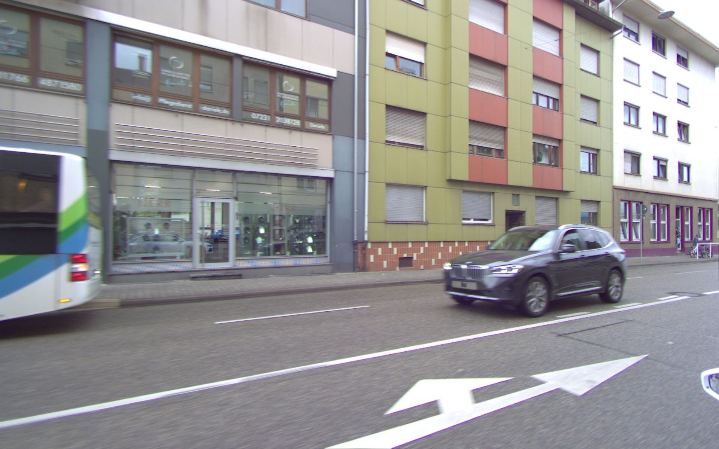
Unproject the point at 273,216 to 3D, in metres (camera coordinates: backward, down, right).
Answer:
(-13.38, -0.39, -3.21)

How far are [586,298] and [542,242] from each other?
1494 mm

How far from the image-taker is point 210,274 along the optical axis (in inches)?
441

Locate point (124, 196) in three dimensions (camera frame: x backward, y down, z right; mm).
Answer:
(-10598, -857, -6850)

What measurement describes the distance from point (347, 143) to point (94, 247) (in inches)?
351

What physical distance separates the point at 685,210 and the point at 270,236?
3352 cm

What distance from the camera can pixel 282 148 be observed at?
41.2ft

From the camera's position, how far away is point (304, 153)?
12969 mm

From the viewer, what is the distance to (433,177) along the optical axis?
52.6 ft

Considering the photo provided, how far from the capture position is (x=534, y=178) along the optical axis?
1913cm

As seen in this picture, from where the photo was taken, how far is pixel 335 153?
13561 mm

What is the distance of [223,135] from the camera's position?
11.6 meters

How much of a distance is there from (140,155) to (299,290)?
5.88 metres

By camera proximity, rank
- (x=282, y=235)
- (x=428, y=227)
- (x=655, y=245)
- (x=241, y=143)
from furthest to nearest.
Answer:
(x=655, y=245) > (x=428, y=227) > (x=282, y=235) > (x=241, y=143)

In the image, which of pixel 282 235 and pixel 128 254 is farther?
pixel 282 235

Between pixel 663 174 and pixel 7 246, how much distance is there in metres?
35.4

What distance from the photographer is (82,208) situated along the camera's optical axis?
5.86 m

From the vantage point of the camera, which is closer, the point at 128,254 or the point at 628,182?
the point at 128,254

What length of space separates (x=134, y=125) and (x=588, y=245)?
11751 millimetres

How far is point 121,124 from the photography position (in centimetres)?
1027

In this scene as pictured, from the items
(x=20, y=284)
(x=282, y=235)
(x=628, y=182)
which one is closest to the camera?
(x=20, y=284)

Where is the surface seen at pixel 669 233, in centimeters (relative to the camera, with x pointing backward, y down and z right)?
(-2771, 48, 2311)
